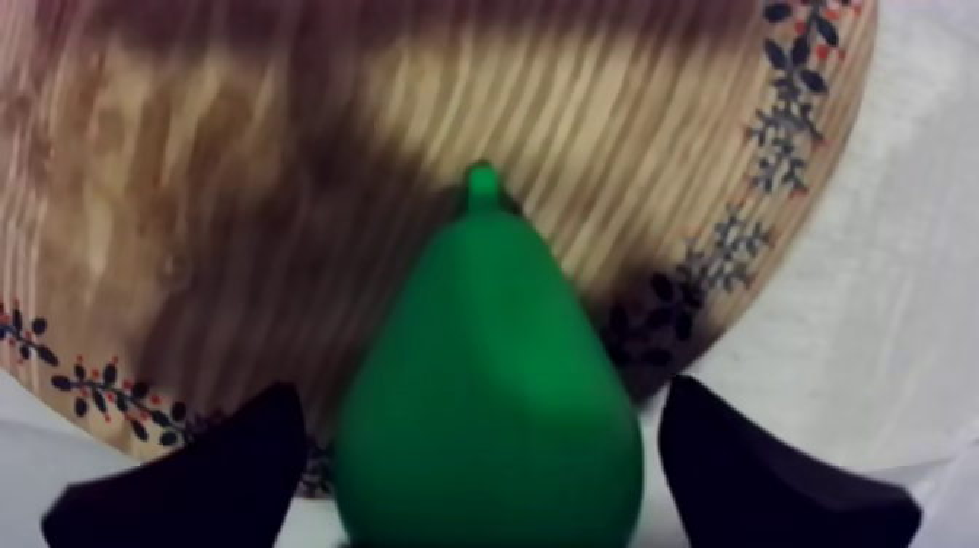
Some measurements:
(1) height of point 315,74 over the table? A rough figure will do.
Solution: 0 centimetres
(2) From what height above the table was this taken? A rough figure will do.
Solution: 13 centimetres
